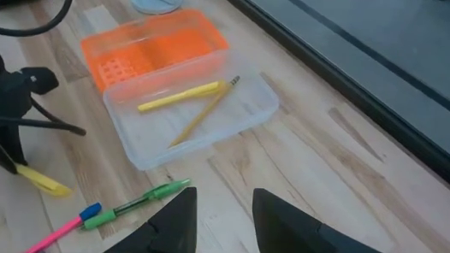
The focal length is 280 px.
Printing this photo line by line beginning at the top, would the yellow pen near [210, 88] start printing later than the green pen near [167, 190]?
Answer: no
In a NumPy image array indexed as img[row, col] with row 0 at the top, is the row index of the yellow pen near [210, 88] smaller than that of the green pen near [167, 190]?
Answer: yes
